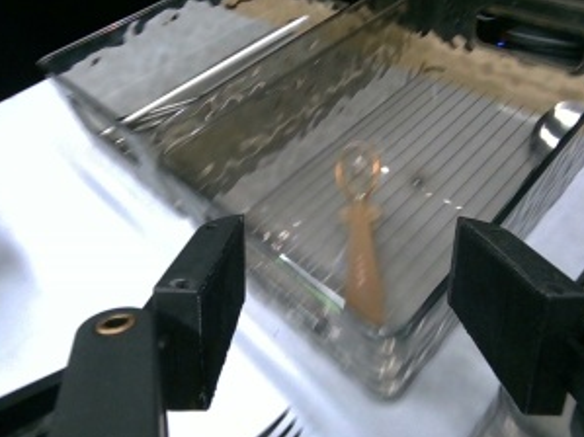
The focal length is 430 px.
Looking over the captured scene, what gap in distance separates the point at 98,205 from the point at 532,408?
1.028 feet

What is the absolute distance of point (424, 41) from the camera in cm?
34.5

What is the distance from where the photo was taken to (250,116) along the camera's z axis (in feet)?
0.856

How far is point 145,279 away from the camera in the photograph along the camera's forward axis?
0.268 m

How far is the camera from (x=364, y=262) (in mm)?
243

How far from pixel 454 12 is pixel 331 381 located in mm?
287

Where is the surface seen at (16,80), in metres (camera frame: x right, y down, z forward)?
(-0.365, -0.183, 0.571)

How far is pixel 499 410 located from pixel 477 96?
0.884 ft

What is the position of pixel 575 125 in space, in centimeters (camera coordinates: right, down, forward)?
(13.0, -4.3, 18.9)

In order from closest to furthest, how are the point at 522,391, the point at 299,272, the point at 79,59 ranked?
1. the point at 522,391
2. the point at 299,272
3. the point at 79,59

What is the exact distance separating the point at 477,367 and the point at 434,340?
32 millimetres

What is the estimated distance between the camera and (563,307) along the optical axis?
0.222ft

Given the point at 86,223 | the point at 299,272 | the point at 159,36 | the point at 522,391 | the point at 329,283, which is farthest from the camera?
the point at 159,36

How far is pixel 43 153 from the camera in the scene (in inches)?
14.85

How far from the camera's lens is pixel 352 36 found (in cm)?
28.0

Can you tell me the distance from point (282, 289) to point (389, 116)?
0.191 meters

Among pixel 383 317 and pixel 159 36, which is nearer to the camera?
pixel 383 317

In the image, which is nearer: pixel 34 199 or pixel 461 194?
pixel 461 194

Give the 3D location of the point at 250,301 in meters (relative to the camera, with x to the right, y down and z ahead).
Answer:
(-0.023, 0.048, 0.245)

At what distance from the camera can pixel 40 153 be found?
1.241ft

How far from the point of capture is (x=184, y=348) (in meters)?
0.072

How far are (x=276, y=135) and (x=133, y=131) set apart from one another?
8.8 cm

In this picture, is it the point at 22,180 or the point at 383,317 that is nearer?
the point at 383,317
